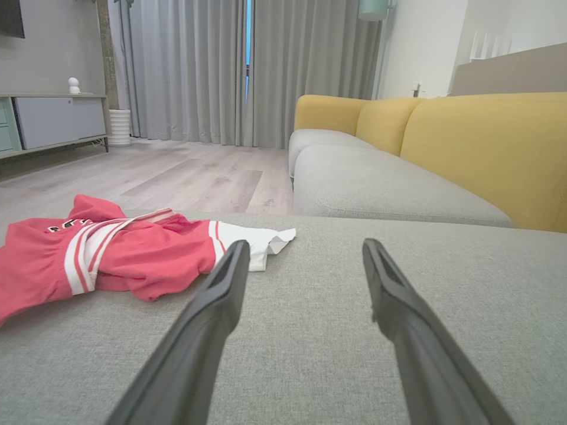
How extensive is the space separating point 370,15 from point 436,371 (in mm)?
3572

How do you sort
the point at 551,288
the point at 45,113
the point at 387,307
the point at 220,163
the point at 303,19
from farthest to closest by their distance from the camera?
1. the point at 303,19
2. the point at 220,163
3. the point at 45,113
4. the point at 551,288
5. the point at 387,307

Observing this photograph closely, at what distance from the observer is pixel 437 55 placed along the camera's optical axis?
1.94 meters

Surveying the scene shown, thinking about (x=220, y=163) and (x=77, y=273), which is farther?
(x=220, y=163)

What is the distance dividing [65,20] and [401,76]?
300.2 centimetres

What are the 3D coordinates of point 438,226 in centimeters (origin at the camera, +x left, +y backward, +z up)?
(-28.1, -50.2, -2.5)

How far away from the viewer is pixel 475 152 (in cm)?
98.2

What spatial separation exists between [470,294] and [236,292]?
1.006ft

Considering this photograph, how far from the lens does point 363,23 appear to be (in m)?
3.34

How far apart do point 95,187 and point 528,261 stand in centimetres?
207.2

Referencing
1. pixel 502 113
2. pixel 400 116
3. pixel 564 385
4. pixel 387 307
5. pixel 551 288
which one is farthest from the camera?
pixel 400 116

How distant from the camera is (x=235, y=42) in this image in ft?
11.31

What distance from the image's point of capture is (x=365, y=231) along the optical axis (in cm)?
44.9

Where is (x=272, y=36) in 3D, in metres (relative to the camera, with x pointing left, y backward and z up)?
(0.121, -3.415, 2.043)

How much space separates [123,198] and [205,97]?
2.40 m

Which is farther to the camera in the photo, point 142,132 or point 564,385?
point 142,132

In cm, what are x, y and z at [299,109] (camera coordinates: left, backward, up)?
(-16.4, -287.2, 101.0)

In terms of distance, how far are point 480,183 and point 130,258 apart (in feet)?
3.45

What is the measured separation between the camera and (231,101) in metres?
3.65

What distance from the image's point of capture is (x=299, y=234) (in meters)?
0.42

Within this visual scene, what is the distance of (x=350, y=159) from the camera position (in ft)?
3.79

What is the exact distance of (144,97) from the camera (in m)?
3.67

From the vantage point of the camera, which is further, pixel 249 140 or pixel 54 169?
pixel 249 140
